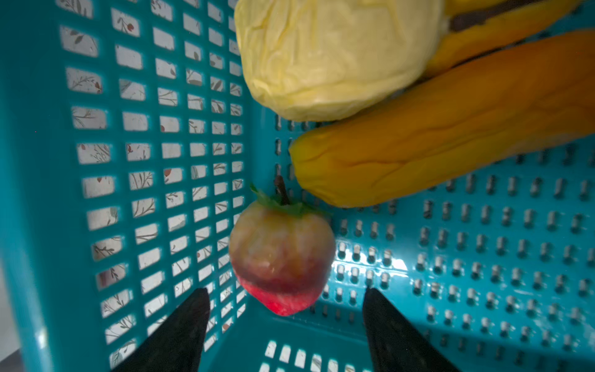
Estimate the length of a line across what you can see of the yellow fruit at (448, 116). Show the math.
Actual span ≈ 3.7 cm
Opposite edges: (436, 77), (467, 172)
Apparent span = √((467 - 436)² + (172 - 77)²) = 100 px
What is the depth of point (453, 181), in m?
0.11
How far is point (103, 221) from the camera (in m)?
0.07
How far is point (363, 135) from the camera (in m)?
0.09
